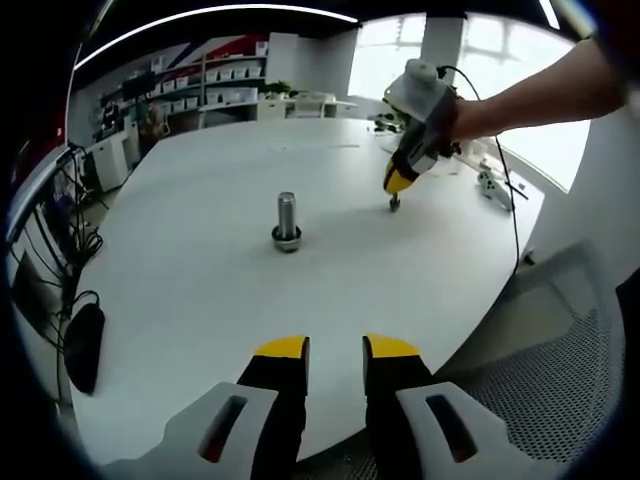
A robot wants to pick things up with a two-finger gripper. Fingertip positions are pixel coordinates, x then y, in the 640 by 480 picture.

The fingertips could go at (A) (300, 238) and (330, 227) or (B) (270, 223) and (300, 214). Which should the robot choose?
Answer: B

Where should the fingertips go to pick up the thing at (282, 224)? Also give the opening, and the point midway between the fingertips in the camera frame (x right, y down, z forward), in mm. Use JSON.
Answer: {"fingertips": [[268, 221], [304, 220]], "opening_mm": 40, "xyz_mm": [-50, -26, 234]}

